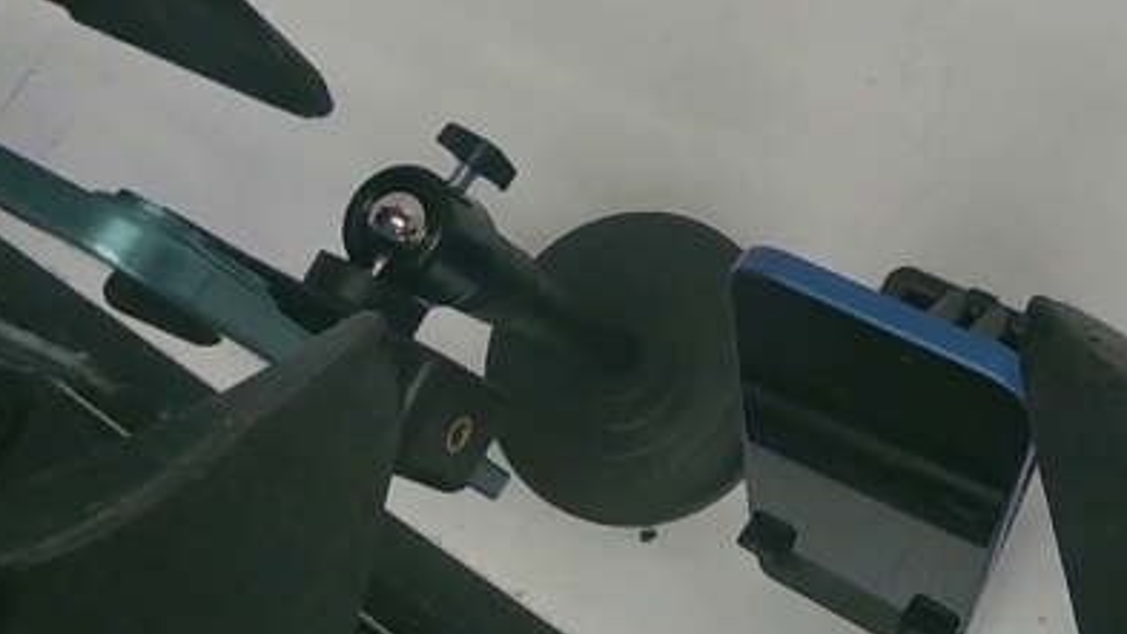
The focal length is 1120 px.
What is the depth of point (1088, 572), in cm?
12.2
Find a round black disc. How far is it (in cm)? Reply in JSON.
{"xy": [643, 446], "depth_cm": 38.5}
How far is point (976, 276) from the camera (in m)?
0.385
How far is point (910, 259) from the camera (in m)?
0.393
